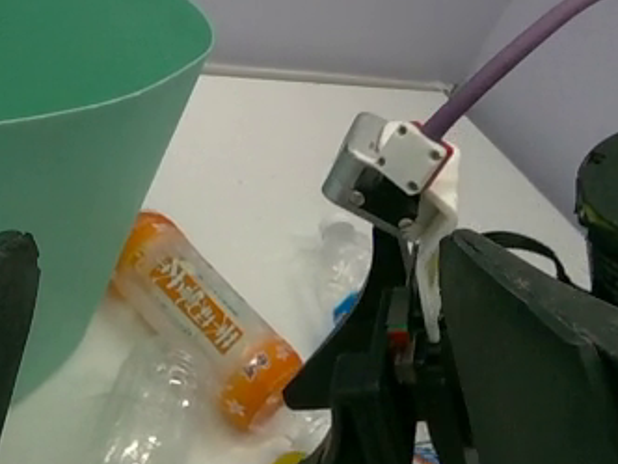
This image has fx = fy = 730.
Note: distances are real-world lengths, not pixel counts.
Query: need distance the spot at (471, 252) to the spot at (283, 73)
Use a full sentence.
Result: A string stretched from the spot at (471, 252) to the spot at (283, 73) would measure 83.6 cm.
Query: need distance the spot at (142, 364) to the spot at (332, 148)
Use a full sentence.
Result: A string stretched from the spot at (142, 364) to the spot at (332, 148) would measure 44.3 cm.
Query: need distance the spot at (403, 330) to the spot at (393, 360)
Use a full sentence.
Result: A string stretched from the spot at (403, 330) to the spot at (393, 360) would measure 1.1 cm.
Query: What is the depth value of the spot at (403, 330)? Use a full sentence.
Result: The distance between the camera and the spot at (403, 330) comes out to 26.3 cm.
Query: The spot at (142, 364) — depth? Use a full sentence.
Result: The camera sees the spot at (142, 364) at a depth of 47.6 cm.
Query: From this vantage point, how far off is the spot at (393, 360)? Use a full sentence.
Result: Judging by eye, the spot at (393, 360) is 26.1 cm from the camera.
